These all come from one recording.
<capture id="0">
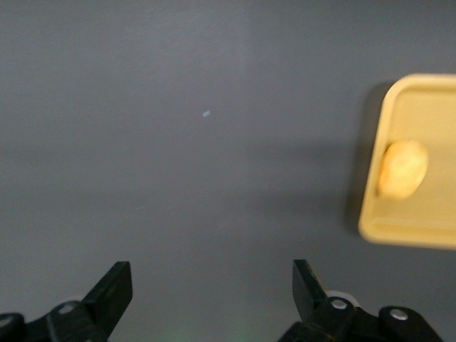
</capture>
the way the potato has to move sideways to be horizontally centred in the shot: left.
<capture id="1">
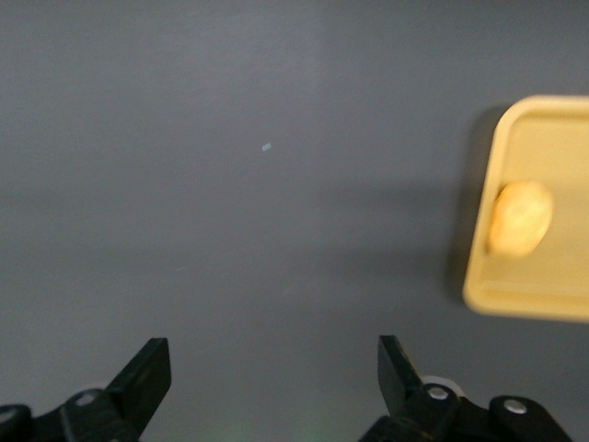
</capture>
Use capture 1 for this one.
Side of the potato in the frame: right.
